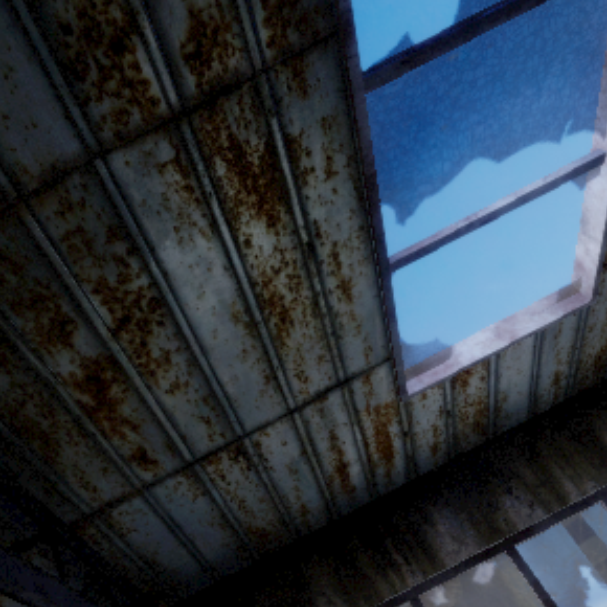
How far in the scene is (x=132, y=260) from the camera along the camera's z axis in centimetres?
404

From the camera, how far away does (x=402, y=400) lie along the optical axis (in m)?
6.13

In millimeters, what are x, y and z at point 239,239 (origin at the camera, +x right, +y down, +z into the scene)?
(-418, -370, 4307)

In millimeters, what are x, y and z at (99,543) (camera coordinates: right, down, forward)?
(-1812, 2124, 5526)

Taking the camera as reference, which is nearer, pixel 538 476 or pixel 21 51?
pixel 21 51

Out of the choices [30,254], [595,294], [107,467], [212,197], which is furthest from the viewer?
[595,294]

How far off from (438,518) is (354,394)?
2.07 meters

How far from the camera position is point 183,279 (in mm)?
4285

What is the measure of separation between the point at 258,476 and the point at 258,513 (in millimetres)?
625

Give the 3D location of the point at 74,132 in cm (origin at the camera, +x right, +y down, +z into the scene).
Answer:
(-116, -83, 346)

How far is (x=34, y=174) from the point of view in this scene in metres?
3.48

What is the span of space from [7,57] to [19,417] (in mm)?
2288

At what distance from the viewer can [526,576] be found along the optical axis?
21.3 feet

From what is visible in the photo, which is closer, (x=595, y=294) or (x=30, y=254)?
(x=30, y=254)

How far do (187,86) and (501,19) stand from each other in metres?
1.94

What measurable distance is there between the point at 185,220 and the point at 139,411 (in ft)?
5.10

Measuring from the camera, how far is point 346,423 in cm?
604

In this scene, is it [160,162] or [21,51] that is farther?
[160,162]

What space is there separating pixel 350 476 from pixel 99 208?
401 centimetres

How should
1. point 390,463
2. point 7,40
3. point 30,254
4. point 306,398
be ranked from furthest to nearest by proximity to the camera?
1. point 390,463
2. point 306,398
3. point 30,254
4. point 7,40

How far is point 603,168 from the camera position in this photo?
18.2 feet

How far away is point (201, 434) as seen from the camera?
5.26 meters

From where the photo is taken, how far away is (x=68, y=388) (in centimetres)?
437
